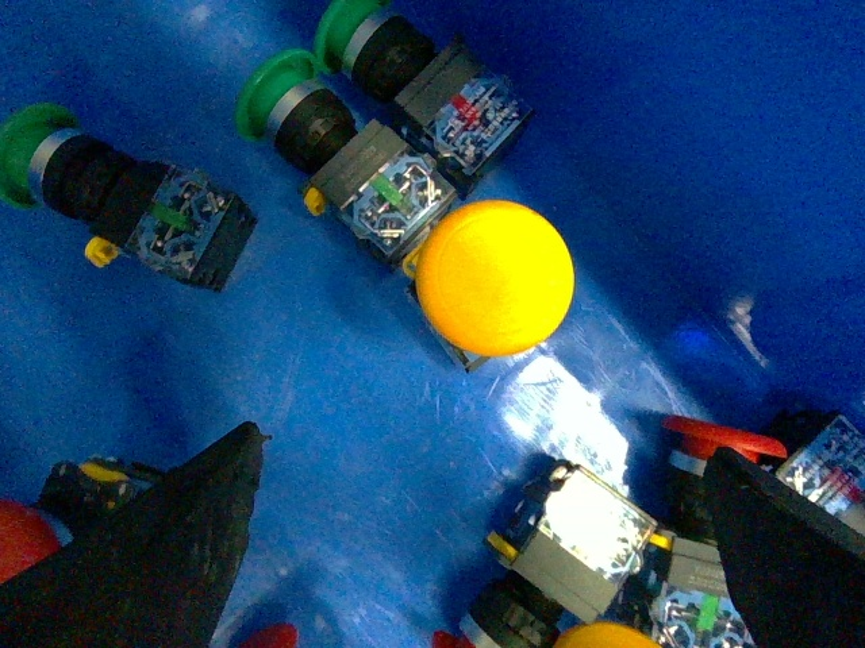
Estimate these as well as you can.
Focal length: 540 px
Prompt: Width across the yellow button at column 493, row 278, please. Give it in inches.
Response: Probably around 1.5 inches.

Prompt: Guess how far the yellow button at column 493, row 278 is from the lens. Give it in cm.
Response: 12.4 centimeters.

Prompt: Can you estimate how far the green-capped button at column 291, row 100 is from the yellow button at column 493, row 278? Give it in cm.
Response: Straight line: 10.5 centimeters.

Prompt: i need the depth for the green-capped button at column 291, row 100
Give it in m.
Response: Depth: 0.179 meters.

